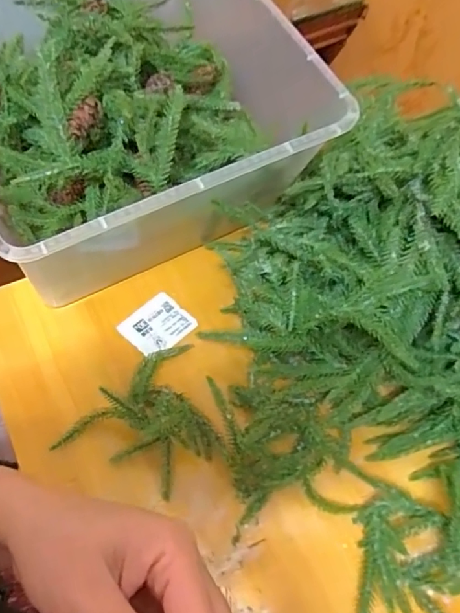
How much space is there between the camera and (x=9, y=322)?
0.448 meters

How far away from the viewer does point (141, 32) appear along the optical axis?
1.495 ft

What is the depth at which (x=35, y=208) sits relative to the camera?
1.419 ft

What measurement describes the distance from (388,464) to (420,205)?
195 millimetres

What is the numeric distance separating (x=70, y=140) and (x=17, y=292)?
15.0cm

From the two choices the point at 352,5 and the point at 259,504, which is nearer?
the point at 259,504

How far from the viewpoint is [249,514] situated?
0.374m

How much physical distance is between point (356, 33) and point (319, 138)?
18.63 inches

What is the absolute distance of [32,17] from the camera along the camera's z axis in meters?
0.569

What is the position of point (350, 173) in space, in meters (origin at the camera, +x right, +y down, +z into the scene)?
(0.090, -0.103, 0.452)

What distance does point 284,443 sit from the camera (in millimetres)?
407

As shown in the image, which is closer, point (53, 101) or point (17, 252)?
point (17, 252)

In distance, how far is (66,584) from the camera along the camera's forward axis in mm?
183

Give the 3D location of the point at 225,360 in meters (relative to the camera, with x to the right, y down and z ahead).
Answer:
(-0.009, 0.051, 0.449)

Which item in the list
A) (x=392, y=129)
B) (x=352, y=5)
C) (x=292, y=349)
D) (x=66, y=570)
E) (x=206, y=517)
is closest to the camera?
(x=66, y=570)

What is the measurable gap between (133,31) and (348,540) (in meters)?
0.440

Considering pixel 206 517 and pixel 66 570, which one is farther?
pixel 206 517

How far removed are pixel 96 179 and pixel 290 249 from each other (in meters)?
0.170

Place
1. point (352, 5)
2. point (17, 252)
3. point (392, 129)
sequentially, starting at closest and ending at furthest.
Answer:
point (17, 252)
point (392, 129)
point (352, 5)

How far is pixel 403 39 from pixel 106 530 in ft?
2.342

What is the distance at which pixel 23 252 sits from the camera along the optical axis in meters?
0.317

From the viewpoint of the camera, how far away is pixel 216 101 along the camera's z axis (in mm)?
507

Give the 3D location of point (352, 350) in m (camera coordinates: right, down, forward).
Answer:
(0.090, 0.039, 0.421)
